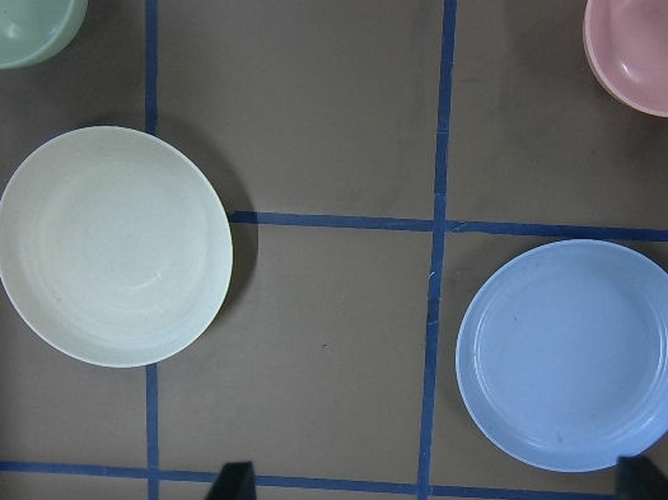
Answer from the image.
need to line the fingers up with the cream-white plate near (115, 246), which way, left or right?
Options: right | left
left
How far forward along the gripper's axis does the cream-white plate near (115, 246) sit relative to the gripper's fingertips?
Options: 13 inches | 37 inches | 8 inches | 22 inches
13 inches
